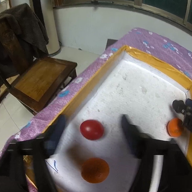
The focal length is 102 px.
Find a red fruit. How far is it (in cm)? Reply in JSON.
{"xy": [92, 129], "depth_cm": 11.8}
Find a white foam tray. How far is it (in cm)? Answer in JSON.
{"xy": [135, 93], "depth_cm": 18.4}
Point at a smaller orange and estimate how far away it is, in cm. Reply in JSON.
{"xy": [174, 127], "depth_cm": 11.5}
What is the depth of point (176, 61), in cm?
27.7
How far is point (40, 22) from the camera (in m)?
0.596
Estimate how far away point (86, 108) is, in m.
0.161
